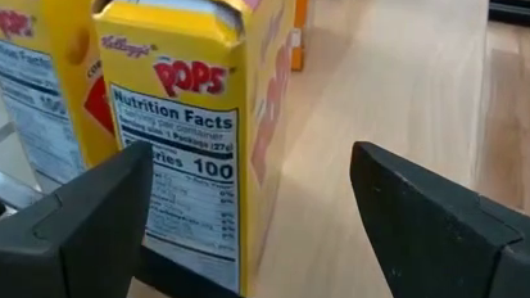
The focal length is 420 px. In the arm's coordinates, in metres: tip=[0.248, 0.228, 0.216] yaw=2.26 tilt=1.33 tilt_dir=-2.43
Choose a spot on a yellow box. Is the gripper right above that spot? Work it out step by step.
Yellow box: at (195, 16)
Going straight down, the gripper lands at: (257, 161)
Error right in the picture ≈ -0.011 m
Error up in the picture ≈ 0.000 m
Picture right, in the arm's axes = (cos(yaw), sin(yaw)) = (cos(2.26), sin(2.26)) = (-0.636, 0.772)
Picture up, in the arm's axes = (-sin(yaw), cos(yaw)) = (-0.772, -0.636)
Move = error right × picture right + error up × picture up = -0.011 × (-0.636, 0.772) + 0.000 × (-0.772, -0.636) = (0.007, -0.008) m
New position = tip + move = (0.248, 0.228) + (0.007, -0.008) = (0.255, 0.220) m
Length of the move = √(0.007² + (-0.008)²) = 0.011 m
Lined up (within 0.02 m)? 0.011 < 0.02, so yes
